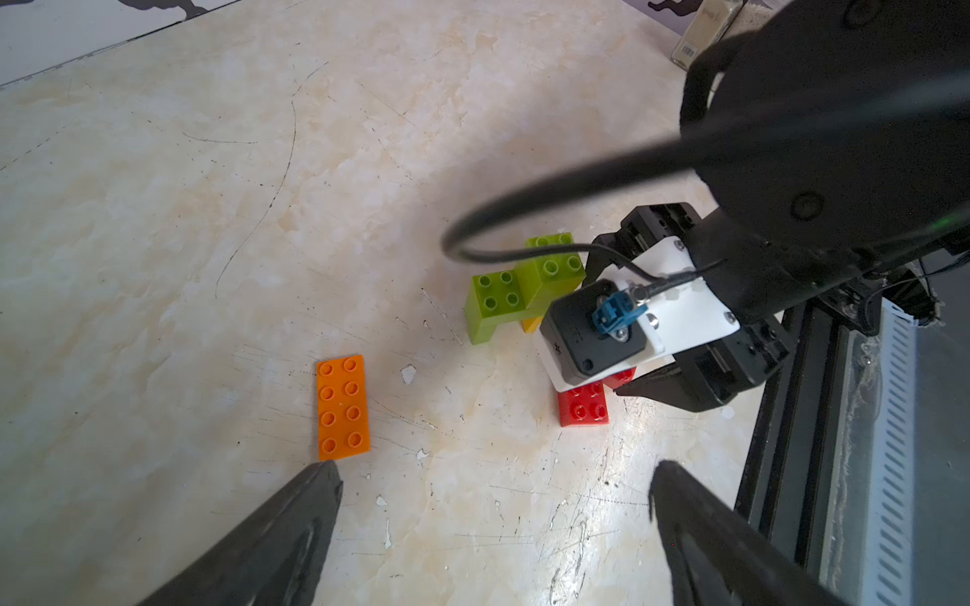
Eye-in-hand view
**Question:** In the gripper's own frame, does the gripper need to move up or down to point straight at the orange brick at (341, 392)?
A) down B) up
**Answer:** A)

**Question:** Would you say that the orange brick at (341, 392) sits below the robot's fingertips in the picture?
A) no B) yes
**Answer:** A)

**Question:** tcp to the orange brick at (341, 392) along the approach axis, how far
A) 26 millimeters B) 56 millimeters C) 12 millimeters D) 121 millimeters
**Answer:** D)

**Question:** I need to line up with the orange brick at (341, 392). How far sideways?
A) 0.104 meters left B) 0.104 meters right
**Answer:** A)

